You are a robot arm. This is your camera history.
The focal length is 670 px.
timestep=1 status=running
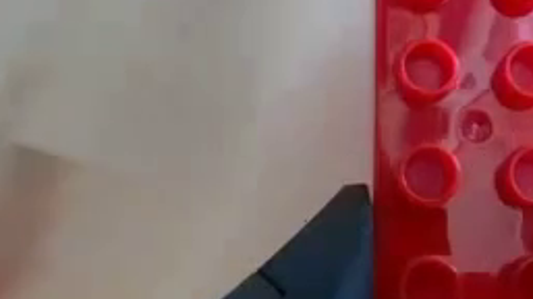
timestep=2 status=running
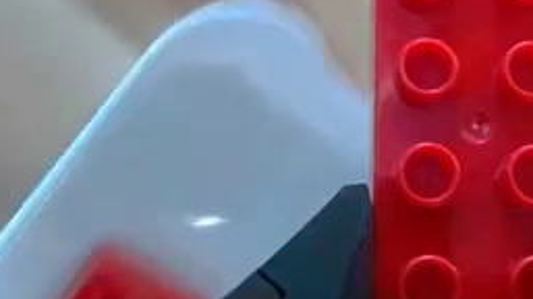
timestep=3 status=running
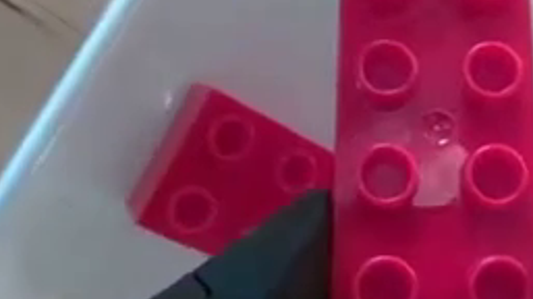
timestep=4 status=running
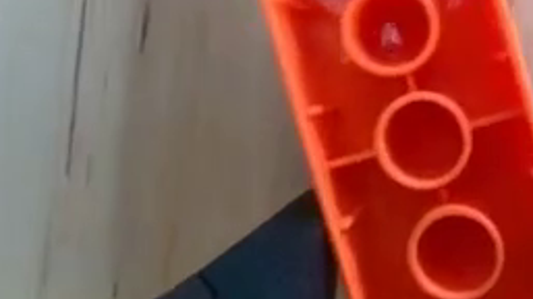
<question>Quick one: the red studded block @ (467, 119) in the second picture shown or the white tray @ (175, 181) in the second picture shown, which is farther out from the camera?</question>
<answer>The white tray is the more distant one.</answer>
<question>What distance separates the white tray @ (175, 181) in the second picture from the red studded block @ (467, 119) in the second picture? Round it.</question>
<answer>That's roughly 0.14 m.</answer>
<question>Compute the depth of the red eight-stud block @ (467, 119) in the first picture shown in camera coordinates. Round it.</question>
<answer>Its depth is about 0.10 m.</answer>
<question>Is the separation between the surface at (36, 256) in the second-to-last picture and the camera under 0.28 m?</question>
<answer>yes</answer>
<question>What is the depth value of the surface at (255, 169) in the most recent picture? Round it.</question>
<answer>About 0.12 m from the camera.</answer>
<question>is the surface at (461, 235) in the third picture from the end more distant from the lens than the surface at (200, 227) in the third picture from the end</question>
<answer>no</answer>
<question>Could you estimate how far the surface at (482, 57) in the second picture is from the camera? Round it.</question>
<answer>It's about 0.10 m away.</answer>
